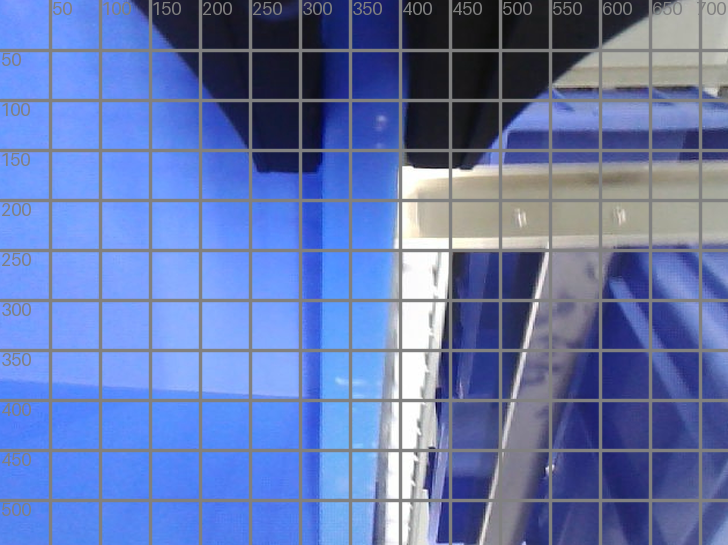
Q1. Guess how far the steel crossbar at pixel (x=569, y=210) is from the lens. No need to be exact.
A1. ~0.34 m

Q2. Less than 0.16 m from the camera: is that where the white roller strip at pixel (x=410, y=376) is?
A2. no

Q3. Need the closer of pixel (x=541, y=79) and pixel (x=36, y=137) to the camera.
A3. pixel (x=541, y=79)

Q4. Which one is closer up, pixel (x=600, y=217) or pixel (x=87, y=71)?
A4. pixel (x=87, y=71)

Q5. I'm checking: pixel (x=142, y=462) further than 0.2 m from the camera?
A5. yes

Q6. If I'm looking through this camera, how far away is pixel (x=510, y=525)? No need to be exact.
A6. ~0.46 m

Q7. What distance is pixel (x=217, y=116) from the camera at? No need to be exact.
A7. ~0.28 m

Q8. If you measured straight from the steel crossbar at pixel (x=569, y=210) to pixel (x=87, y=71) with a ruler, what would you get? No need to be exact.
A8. ~0.26 m

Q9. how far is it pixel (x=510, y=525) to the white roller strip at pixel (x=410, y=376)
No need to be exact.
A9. ~0.18 m

